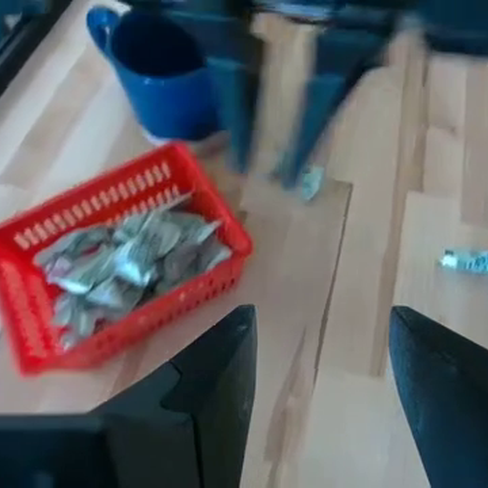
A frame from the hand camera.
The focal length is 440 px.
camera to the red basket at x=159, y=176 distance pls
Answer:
0.331 meters
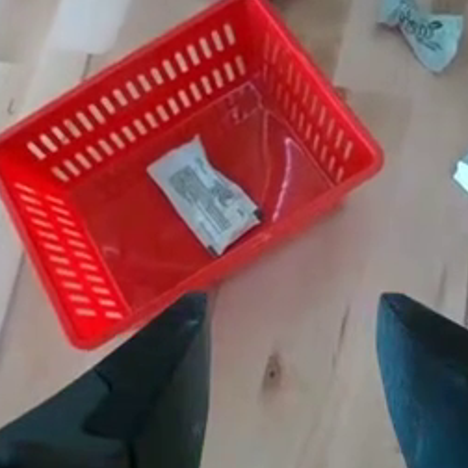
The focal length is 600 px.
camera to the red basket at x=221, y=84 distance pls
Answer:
0.325 meters
